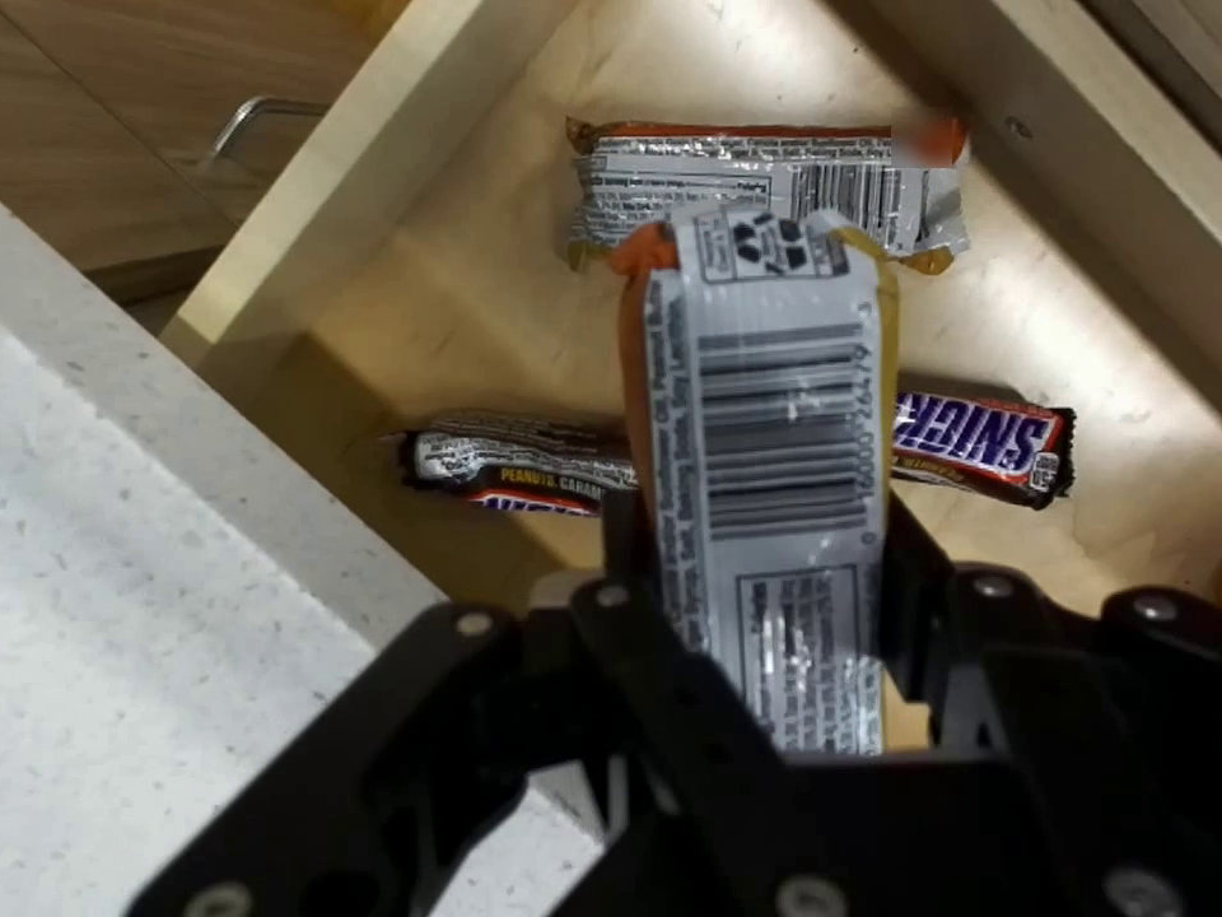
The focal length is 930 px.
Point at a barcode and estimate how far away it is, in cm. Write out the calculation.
Pixel: (789, 437)
Edge pixels: (781, 332), (797, 532)
Size in the image = √((797 - 781)² + (532 - 332)²) = 201 px
Actual size ≈ 3.1 cm
Depth = focal length · actual size / size in the image = 930 · 3.1 / 201 = 14.3 cm
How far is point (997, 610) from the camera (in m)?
0.123
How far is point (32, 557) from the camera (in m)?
0.198
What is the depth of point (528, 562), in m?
0.353
